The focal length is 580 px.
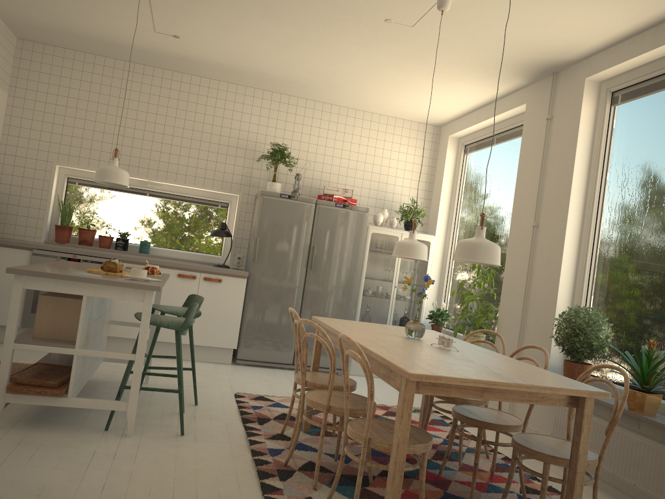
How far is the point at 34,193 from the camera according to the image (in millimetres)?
5722

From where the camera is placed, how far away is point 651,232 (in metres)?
3.67

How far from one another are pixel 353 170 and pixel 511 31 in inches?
109

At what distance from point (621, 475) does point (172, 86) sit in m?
5.24

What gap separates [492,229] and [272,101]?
272 centimetres

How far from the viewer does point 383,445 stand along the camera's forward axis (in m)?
2.40

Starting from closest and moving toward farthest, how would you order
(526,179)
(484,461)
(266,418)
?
(484,461) < (266,418) < (526,179)

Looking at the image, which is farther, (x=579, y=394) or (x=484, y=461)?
(x=484, y=461)

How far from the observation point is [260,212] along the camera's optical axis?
5746mm

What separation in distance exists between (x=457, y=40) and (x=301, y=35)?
1234 mm

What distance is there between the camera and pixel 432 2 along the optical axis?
3742 millimetres

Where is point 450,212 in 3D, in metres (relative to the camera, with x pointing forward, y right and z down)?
(6.52, 1.33, -0.37)

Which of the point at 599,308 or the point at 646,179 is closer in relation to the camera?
the point at 646,179

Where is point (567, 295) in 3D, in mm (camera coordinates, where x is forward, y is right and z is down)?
(4235, 1731, 373)

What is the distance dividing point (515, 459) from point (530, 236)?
229 centimetres

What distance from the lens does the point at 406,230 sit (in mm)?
6194

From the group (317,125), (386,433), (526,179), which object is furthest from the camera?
(317,125)

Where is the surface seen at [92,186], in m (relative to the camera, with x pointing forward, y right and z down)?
(6.02, -2.51, -0.61)

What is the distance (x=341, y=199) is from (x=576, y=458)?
13.0 ft

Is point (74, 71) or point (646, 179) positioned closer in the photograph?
point (646, 179)

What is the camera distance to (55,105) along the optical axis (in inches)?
227

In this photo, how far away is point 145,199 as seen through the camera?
614 cm

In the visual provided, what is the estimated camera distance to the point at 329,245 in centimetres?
591
